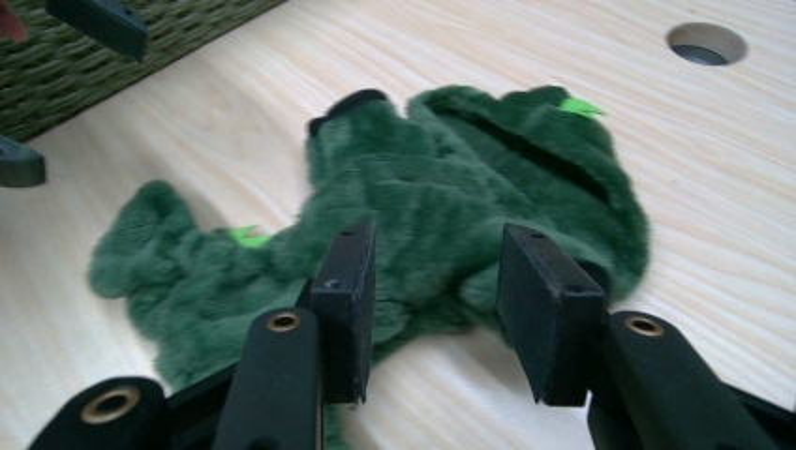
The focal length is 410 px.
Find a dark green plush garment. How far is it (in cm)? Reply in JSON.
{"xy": [449, 188], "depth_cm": 17.8}
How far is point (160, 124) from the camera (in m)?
0.28
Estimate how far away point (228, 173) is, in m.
0.25
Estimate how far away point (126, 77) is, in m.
0.30
